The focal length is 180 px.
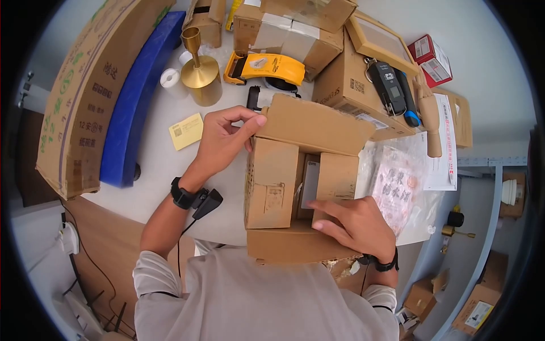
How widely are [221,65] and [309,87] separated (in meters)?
0.217

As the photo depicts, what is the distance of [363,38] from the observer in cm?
21.0

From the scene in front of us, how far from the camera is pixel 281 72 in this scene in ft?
0.963

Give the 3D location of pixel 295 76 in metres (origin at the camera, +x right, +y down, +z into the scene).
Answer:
(0.041, -0.179, 0.303)

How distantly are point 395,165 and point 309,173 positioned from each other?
0.239m

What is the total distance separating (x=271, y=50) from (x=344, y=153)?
0.251 metres

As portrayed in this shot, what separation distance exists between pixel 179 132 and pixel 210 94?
10.2 cm

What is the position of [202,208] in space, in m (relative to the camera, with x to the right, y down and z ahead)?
(-0.131, 0.070, 0.294)

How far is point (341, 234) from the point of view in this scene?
23.6 cm

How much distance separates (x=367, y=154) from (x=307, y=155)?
0.597 feet

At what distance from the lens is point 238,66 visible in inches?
12.86

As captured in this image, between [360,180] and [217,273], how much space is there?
396 millimetres

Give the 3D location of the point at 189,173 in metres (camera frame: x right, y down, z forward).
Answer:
(-0.136, 0.007, 0.257)

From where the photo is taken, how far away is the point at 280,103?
0.227 m

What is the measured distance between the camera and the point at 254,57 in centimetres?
30.1

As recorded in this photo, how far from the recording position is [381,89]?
239 millimetres

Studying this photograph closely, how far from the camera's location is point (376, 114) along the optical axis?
26.1cm

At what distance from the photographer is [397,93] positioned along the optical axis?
236 mm
